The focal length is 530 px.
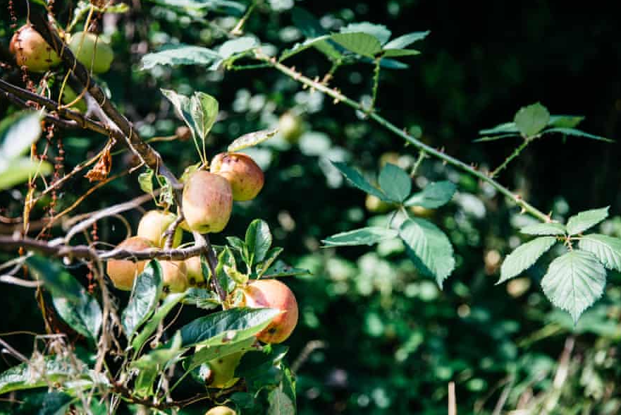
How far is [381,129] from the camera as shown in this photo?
207 centimetres

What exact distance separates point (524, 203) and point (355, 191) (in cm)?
120

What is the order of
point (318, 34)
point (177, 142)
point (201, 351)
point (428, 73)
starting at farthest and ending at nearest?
point (428, 73)
point (177, 142)
point (318, 34)
point (201, 351)

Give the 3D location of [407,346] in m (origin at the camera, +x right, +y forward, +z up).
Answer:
(0.38, 2.08, -0.55)

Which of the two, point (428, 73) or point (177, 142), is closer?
point (177, 142)

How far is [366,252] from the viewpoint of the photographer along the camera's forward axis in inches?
82.4

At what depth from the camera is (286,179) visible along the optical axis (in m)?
1.84

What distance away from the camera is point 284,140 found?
1954mm

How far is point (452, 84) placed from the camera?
2.07m

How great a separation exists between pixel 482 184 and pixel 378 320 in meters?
0.80

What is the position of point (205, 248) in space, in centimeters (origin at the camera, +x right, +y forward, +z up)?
(-13, 66, -5)

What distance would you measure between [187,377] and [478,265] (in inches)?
61.6

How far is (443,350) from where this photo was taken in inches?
81.9

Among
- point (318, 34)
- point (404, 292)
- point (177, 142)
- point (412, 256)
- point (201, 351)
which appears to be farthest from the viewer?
point (404, 292)

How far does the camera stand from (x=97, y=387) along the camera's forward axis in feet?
1.81

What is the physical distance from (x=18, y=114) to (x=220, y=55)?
540mm

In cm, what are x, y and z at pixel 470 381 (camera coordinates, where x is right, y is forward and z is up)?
(62, 205, -67)

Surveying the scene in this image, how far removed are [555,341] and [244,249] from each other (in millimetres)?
1991

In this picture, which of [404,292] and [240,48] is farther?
[404,292]

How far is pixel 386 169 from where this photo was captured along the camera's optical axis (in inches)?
37.7

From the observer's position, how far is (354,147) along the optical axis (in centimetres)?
219

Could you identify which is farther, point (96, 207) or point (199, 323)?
point (96, 207)

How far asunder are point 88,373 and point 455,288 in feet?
6.33
